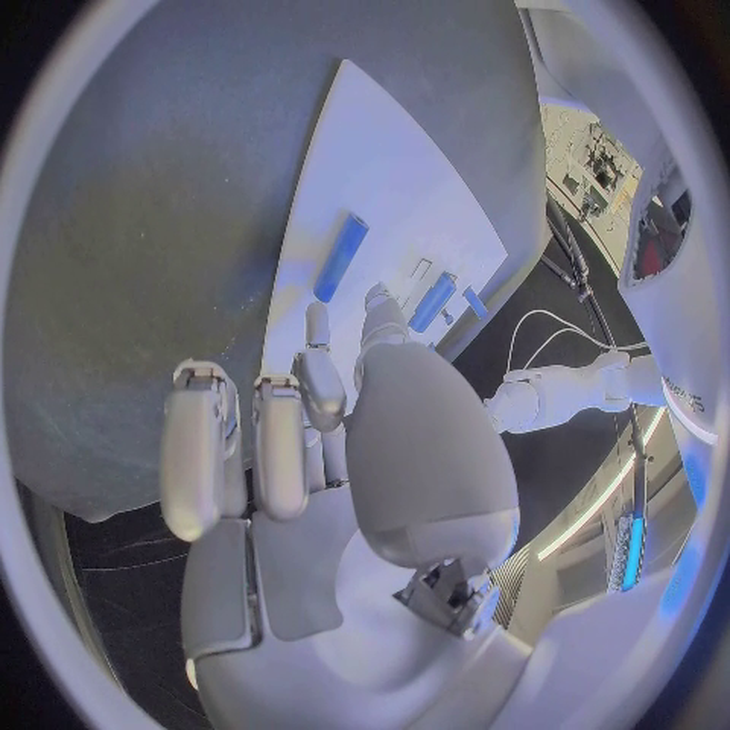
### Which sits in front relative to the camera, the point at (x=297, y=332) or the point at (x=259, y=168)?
The point at (x=259, y=168)

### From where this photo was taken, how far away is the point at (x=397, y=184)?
Approx. 4.5 inches

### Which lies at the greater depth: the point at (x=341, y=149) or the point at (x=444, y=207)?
The point at (x=444, y=207)

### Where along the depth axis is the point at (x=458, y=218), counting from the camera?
Approx. 6.5 inches

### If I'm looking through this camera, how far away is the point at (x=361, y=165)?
Approx. 3.7 inches

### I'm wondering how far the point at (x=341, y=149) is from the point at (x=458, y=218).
Approx. 5.4 inches

